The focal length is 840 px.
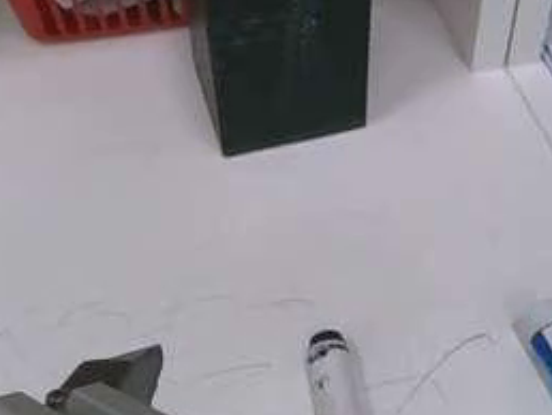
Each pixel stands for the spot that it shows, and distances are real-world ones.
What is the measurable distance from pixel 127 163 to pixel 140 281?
0.07 meters

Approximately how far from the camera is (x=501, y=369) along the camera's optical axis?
316 millimetres

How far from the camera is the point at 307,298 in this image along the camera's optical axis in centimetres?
34.3

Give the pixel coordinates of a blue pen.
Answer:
(550, 354)

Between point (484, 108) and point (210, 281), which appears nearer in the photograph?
point (210, 281)

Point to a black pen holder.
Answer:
(274, 26)

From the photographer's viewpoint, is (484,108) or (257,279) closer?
(257,279)

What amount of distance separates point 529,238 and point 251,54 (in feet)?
0.47

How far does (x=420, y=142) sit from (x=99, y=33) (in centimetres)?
18.5

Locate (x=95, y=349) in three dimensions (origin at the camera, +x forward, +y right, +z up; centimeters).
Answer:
(33.2, -7.0, -5.5)

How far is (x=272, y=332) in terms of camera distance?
0.33 meters

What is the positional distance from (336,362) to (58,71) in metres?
0.23

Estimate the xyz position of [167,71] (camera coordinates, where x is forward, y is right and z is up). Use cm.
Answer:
(44.1, -5.6, 7.2)

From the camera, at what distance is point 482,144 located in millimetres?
394

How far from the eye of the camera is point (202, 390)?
1.044ft

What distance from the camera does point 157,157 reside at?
0.40 m

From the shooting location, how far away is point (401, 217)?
36.8 cm

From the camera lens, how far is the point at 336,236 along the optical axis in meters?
0.36

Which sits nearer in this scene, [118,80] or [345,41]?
[345,41]
